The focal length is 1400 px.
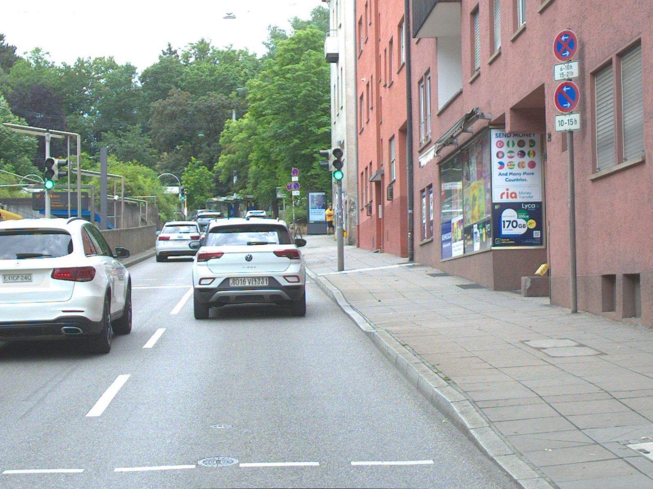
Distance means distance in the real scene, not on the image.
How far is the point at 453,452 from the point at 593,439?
943mm

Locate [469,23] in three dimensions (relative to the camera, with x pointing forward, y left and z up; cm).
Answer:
(3006, -306, 472)

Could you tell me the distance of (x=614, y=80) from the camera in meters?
17.6

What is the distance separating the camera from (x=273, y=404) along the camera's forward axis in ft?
39.9

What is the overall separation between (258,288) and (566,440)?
38.5ft

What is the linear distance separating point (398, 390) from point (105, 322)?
411cm

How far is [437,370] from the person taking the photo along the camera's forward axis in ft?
43.5

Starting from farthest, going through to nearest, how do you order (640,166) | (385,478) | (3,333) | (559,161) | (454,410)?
(559,161)
(640,166)
(3,333)
(454,410)
(385,478)

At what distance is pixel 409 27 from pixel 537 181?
16170 mm

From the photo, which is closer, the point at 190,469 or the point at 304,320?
the point at 190,469

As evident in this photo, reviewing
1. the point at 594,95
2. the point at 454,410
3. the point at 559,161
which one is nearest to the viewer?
the point at 454,410

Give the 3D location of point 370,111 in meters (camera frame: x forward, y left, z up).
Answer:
(54.48, -1.71, 5.15)

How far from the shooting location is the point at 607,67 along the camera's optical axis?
57.9ft

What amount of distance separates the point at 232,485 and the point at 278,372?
621 cm

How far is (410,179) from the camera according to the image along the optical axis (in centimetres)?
4048

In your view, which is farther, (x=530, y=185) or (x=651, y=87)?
(x=530, y=185)

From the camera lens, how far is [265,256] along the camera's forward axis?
20.8 metres

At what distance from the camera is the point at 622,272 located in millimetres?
16909

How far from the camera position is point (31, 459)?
9551 millimetres

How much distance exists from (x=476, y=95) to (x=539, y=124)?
4.92 meters

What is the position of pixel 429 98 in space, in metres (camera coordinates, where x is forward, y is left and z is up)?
(35.85, -2.64, 3.71)

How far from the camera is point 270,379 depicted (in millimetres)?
13889

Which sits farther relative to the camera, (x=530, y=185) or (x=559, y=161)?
(x=530, y=185)
